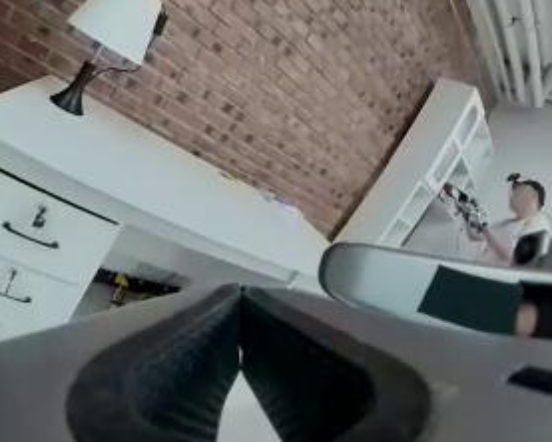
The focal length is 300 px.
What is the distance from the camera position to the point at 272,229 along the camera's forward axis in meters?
0.99

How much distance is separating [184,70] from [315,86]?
670 mm

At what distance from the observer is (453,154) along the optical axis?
183.3 cm

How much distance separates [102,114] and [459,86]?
6.667 ft

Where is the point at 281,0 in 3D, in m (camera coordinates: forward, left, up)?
(1.033, -0.046, 0.906)

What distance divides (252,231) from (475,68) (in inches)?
98.98

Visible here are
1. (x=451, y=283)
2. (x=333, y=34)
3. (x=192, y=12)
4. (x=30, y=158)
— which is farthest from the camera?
(x=333, y=34)

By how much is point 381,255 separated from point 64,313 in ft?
2.64

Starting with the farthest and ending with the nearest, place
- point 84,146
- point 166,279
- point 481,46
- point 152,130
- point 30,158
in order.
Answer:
point 481,46
point 166,279
point 152,130
point 84,146
point 30,158

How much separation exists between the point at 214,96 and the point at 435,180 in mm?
1494

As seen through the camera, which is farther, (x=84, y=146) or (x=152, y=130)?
(x=152, y=130)

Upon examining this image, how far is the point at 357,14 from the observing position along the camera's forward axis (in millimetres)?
1259

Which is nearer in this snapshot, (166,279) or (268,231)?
(268,231)

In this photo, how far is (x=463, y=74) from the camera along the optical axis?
205.3 centimetres

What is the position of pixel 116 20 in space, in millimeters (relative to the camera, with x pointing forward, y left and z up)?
(518, 362, 440)

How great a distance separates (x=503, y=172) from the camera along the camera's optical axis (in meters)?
2.51

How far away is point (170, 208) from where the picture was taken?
62.9 cm

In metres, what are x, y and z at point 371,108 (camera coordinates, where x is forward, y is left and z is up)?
(1.666, -0.580, 0.639)

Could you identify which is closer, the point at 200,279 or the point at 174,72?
the point at 174,72

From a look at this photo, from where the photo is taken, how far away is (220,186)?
1039mm

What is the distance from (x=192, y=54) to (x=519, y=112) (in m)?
3.15

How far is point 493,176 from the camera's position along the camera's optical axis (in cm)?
255.8

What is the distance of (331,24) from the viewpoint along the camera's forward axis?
121.8 cm
